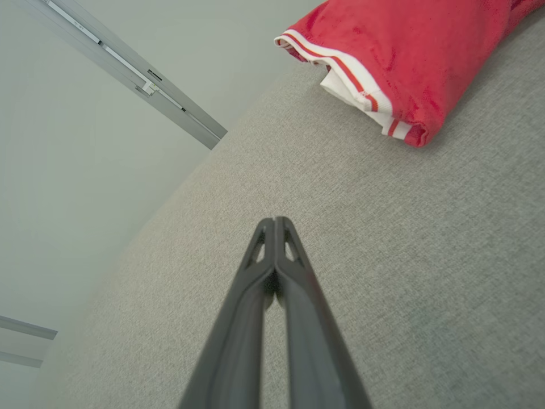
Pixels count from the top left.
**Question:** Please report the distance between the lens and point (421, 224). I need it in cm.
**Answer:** Around 16.0 centimeters.

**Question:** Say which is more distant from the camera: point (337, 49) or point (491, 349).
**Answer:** Point (337, 49) sits farther back.

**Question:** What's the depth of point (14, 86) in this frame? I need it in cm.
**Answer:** I'd say 54.4 centimeters.

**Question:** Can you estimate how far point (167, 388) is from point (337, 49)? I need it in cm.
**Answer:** I'd say 30.1 centimeters.

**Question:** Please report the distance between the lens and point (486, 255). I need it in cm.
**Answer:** Approximately 13.5 centimeters.

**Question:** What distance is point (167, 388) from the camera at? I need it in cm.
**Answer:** 22.7 centimeters, roughly.

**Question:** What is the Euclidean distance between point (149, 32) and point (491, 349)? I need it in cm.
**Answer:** About 70.2 centimeters apart.

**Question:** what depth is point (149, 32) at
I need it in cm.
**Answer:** About 56.0 centimeters.

